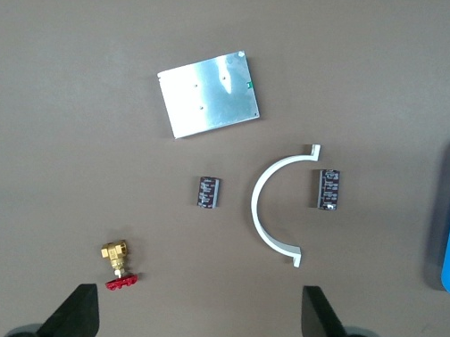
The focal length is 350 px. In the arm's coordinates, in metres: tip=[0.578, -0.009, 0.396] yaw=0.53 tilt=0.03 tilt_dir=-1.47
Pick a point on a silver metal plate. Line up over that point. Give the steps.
Silver metal plate: pixel (207, 94)
Going straight down, the gripper lands at: (218, 185)
Gap right in the image: about -0.012 m
Gap up in the image: about 0.138 m
Image right, in the arm's axes = (cos(yaw), sin(yaw)) = (cos(0.53), sin(0.53)) = (0.863, 0.506)
Image up, in the arm's axes = (-sin(yaw), cos(yaw)) = (-0.506, 0.863)
Move = gap right * image right + gap up * image up = -0.012 * (0.863, 0.506) + 0.138 * (-0.506, 0.863) = (-0.080, 0.113) m
Goal = tip + move = (0.578, -0.009) + (-0.080, 0.113) = (0.498, 0.104) m
Distance to move = sqrt((-0.080)^2 + 0.113^2) = 0.138 m
Already lined up (within 0.02 m)? 0.138 >= 0.02, so no
